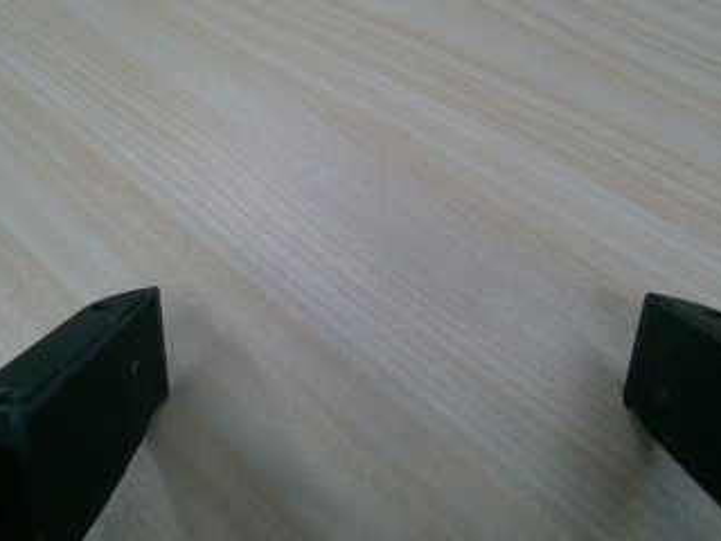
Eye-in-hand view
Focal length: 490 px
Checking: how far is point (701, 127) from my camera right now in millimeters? 134 millimeters
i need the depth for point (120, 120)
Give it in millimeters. 129 millimeters
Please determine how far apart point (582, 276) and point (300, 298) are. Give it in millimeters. 63 millimeters
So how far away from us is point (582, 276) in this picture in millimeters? 112 millimeters
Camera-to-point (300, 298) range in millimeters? 107 millimeters
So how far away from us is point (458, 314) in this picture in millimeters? 107 millimeters
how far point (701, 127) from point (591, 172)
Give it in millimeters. 37 millimeters
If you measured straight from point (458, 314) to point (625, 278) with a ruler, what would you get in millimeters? 40 millimeters
